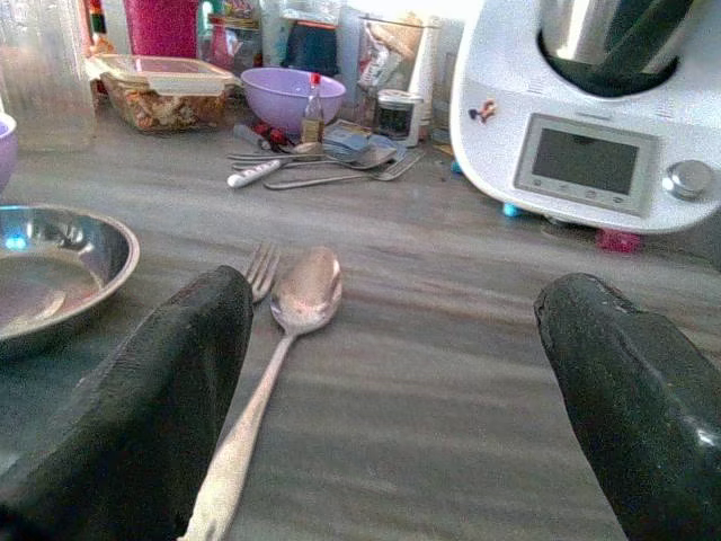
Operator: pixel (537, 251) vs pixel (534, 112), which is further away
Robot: pixel (534, 112)
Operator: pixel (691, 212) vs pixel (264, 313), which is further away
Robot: pixel (691, 212)
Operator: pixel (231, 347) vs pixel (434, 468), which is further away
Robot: pixel (434, 468)
